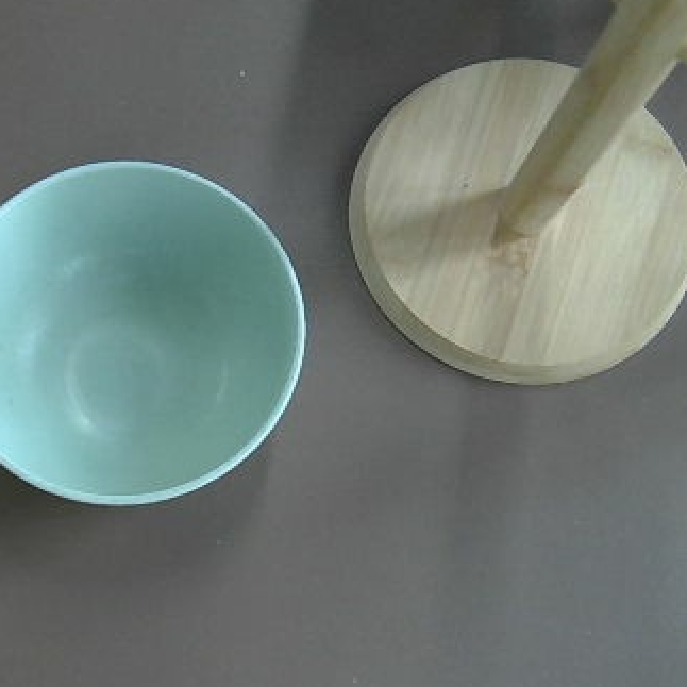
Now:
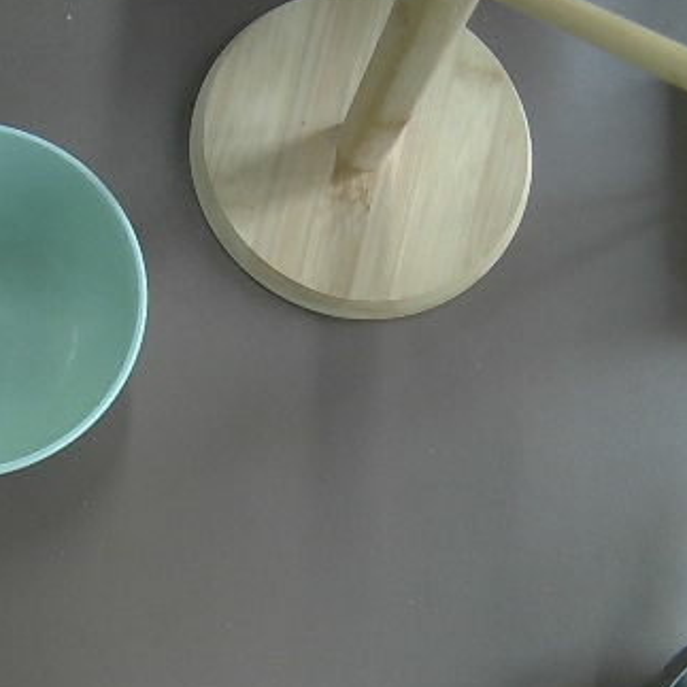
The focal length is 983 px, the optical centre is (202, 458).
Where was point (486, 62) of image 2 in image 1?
[657, 138]
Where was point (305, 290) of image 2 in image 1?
[456, 349]
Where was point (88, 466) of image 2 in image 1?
[224, 507]
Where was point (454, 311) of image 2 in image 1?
[607, 383]
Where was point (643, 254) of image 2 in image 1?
out of view
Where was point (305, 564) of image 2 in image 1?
[437, 627]
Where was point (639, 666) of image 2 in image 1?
out of view
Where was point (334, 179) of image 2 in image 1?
[494, 242]
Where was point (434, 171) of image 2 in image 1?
[597, 241]
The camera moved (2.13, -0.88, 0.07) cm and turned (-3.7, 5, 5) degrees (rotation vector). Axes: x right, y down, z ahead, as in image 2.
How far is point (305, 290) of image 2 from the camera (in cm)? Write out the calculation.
In image 1: (456, 349)
Lens distortion: small
With the camera's turn undone = (456, 349) rotated by (3.7, -5, -5) degrees = (355, 269)
Disparity in x = 355 - 305 = 50 px
Pixels from centre = 355 - 202 = 153 px
Depth = (focal length * move right - pixels from centre * move ahead) / disparity = (983 * 2.13 - 153 * 0.07) / 50 = (2093.79 - 10.71) / 50 = 2083.08 / 50 = 41.7 cm
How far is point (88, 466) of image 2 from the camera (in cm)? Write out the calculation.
In image 1: (224, 507)
Lens distortion: small
With the camera's turn undone = (224, 507) rotated by (3.7, -5, -5) degrees = (140, 445)
Disparity in x = 140 - 88 = 52 px
Pixels from centre = 140 - 202 = -62 px
Depth = (focal length * move right - pixels from centre * move ahead) / disparity = (983 * 2.13 - (-62) * 0.07) / 52 = (2093.79 - (-4.34)) / 52 = 2098.13 / 52 = 40.3 cm
